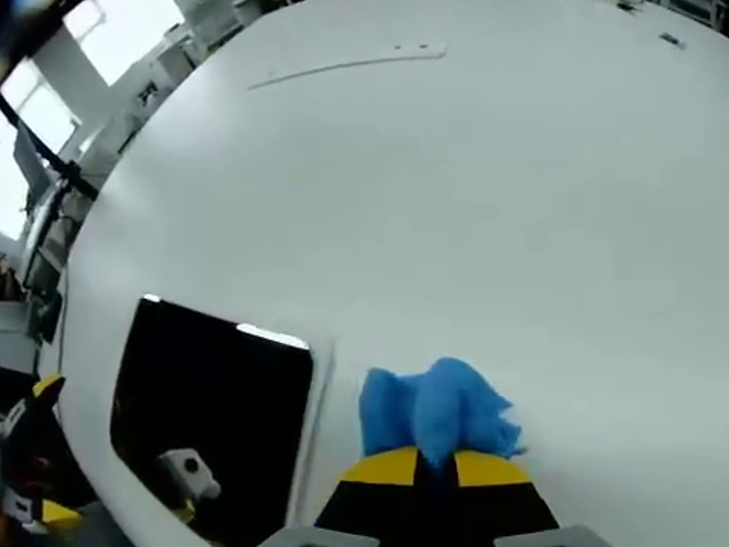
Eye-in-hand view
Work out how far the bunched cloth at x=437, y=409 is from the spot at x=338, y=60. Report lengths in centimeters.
43.2 centimeters
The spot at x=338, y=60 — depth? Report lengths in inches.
14.4 inches
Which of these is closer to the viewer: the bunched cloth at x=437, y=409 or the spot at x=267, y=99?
The bunched cloth at x=437, y=409
